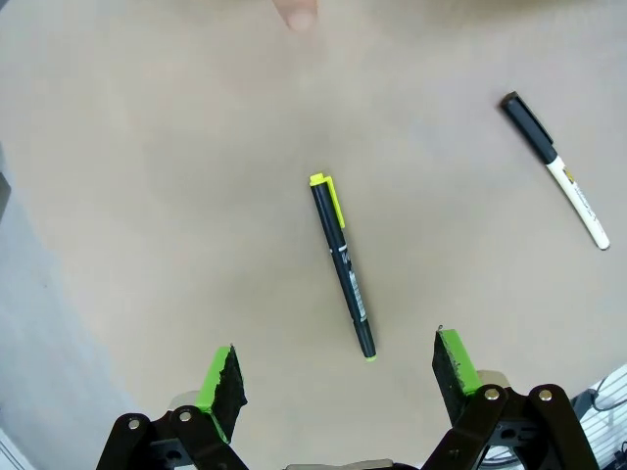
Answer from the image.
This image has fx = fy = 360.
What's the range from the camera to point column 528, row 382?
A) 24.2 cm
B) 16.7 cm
A) 24.2 cm
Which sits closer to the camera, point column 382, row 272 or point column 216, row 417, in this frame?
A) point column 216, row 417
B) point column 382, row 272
A) point column 216, row 417
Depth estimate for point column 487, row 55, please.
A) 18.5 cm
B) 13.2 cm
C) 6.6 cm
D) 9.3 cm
A) 18.5 cm
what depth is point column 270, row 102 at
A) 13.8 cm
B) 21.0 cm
B) 21.0 cm
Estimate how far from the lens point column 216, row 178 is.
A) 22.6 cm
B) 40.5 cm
A) 22.6 cm
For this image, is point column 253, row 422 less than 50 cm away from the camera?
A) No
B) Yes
B) Yes
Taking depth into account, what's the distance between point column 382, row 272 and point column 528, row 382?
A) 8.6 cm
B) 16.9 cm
B) 16.9 cm
